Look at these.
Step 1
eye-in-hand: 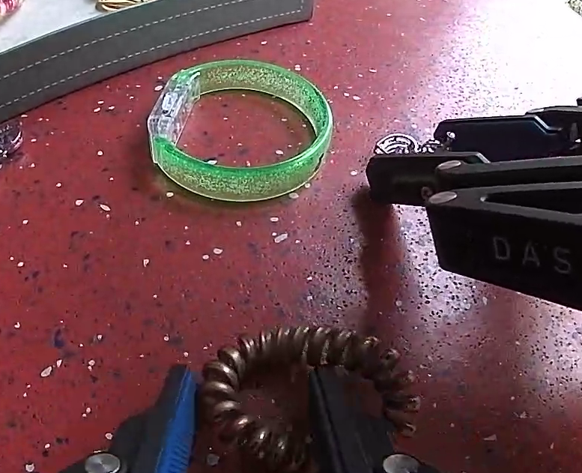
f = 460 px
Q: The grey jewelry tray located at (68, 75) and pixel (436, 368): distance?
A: roughly 19.9 cm
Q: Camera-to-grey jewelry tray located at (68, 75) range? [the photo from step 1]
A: roughly 19.1 cm
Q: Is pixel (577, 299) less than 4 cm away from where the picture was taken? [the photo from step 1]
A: no
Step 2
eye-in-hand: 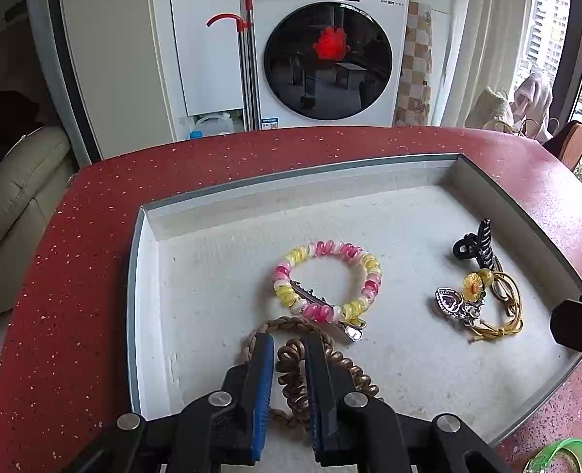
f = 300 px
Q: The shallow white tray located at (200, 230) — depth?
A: roughly 22.5 cm
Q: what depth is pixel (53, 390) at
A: roughly 13.2 cm
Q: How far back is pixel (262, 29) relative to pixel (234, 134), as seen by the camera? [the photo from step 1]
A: roughly 5.4 cm
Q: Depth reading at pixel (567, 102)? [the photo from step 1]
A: roughly 25.3 cm
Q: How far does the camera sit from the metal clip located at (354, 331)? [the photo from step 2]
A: roughly 15.4 cm
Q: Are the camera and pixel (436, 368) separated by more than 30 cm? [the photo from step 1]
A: no
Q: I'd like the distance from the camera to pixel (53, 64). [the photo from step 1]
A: roughly 18.1 cm
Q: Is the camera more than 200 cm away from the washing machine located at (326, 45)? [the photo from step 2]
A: no
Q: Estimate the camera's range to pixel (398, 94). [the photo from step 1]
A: roughly 22.5 cm
